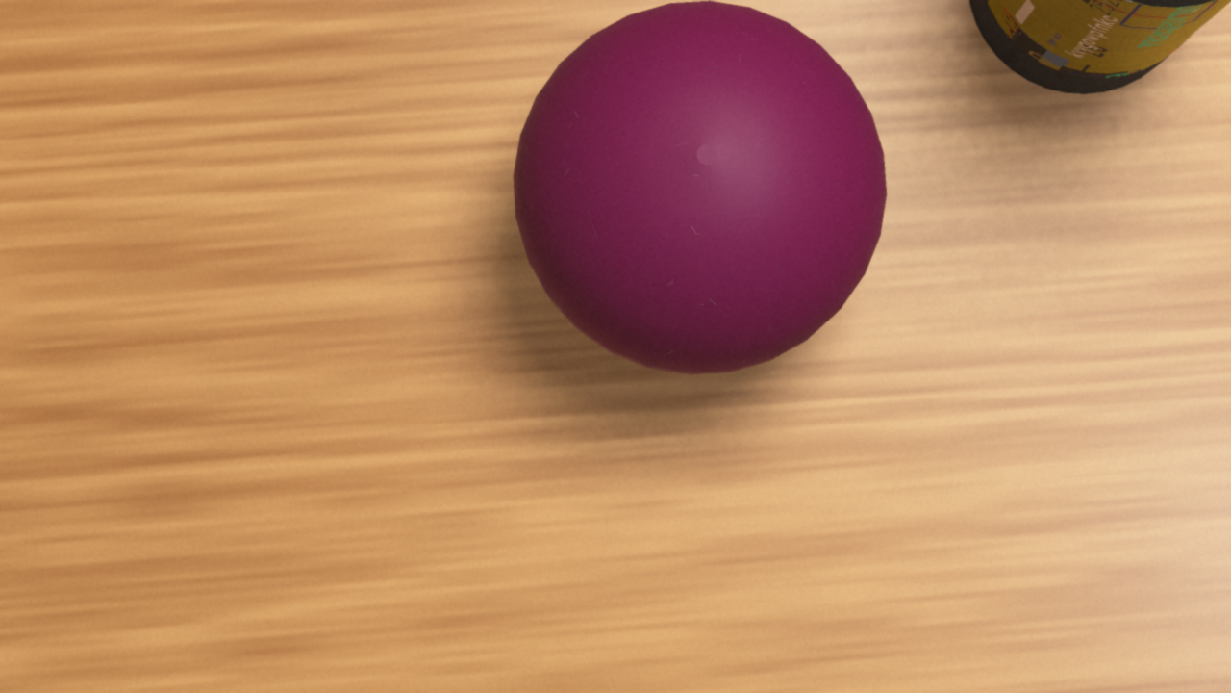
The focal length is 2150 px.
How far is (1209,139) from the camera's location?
1.378ft

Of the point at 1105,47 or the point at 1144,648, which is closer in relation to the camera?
the point at 1105,47

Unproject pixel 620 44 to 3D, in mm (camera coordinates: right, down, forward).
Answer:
(1, -51, 366)

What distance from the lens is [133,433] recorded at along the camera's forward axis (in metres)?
0.415

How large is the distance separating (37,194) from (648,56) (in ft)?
0.438

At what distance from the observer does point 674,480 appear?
0.414 metres

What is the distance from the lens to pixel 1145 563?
0.412 m

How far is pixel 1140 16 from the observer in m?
0.360

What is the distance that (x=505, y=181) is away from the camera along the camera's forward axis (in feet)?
1.375

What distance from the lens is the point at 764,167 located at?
1.159 ft

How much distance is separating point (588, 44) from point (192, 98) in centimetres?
9.1

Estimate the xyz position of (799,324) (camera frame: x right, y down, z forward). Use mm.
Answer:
(32, -4, 370)

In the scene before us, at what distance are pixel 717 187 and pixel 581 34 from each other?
82 mm

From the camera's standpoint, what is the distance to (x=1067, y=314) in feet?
1.368

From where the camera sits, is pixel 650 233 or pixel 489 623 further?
pixel 489 623

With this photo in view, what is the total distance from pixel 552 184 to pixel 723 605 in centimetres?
9.6

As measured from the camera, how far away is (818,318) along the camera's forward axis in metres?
0.374

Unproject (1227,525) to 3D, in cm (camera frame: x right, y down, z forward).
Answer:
(11.8, 3.4, 41.3)

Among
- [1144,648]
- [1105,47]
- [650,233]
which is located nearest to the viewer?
[650,233]

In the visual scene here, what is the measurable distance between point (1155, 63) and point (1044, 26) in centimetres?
3.1

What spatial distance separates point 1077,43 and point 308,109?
5.81 inches

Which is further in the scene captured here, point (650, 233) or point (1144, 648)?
point (1144, 648)

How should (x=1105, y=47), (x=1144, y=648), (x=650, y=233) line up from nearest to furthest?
(x=650, y=233) < (x=1105, y=47) < (x=1144, y=648)
